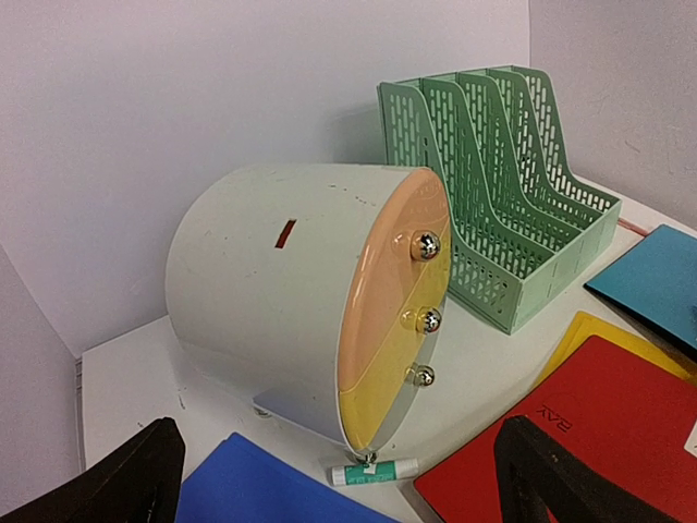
Prompt: Approach-axis distance from fingertips to the glue stick, please. Answer in centimetres. Use a full sentence.
Response: Along the tool axis, the glue stick sits beyond the tool tip by 12.7 centimeters.

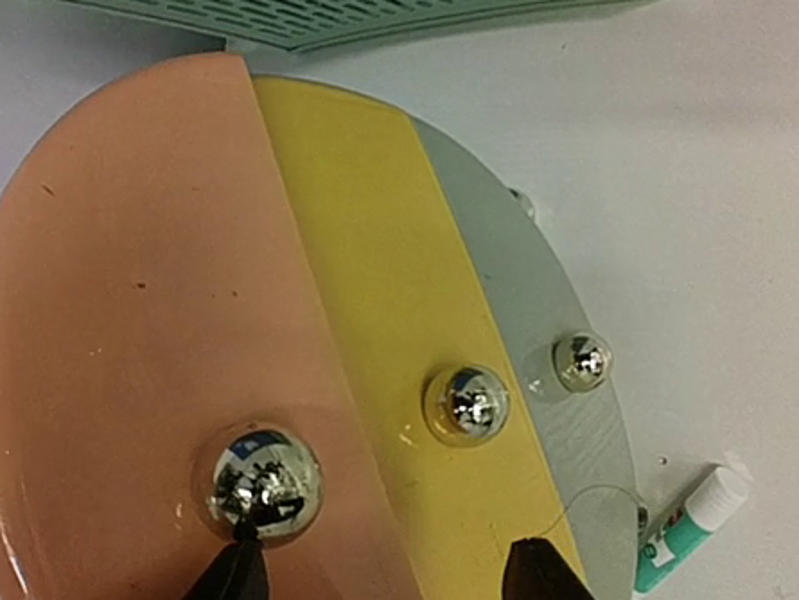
Prompt: Approach-axis distance from fingertips to the pink segment at (114, 378), please. Answer in centimetres. Use a full sentence.
Response: Along the tool axis, the pink segment at (114, 378) sits beyond the tool tip by 2.1 centimeters.

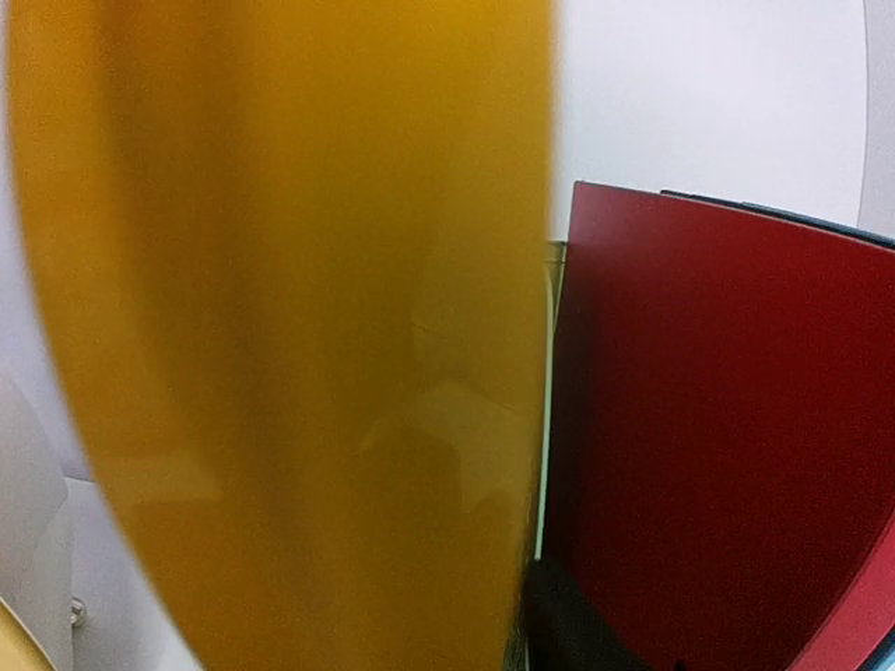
Prompt: Approach-axis distance from fingertips to the red folder at (715, 420), please. Answer in centimetres. Use a full sentence.
Response: Along the tool axis, the red folder at (715, 420) sits beyond the tool tip by 2.0 centimeters.

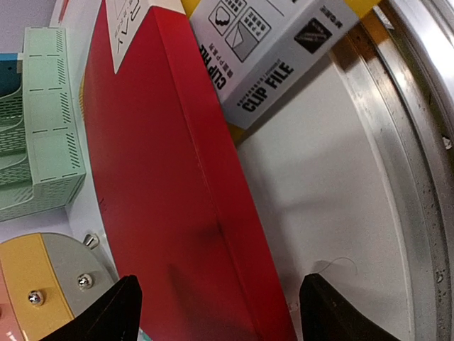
Prompt: Approach-axis distance from fingertips to the red folder at (164, 178), please. Answer in centimetres. Use a full sentence.
Response: Along the tool axis, the red folder at (164, 178) sits beyond the tool tip by 3.0 centimeters.

